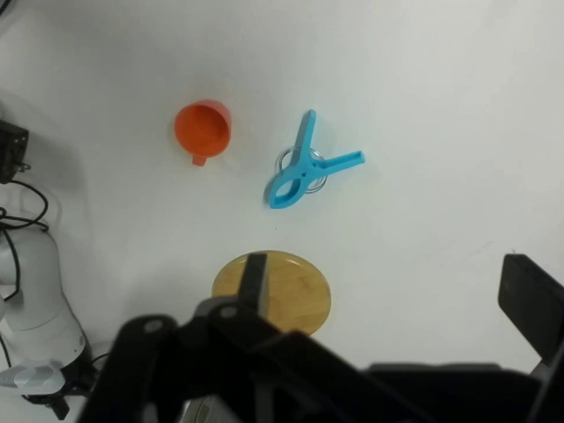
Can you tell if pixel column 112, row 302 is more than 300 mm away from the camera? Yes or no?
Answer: yes
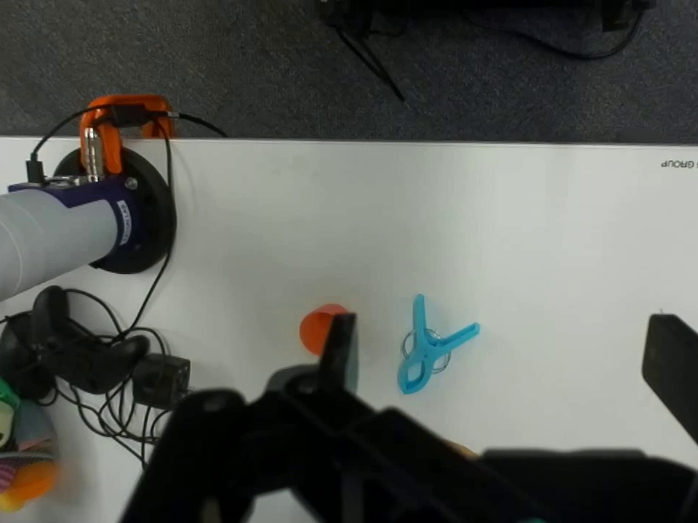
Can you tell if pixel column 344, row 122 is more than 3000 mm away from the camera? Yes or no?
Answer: no
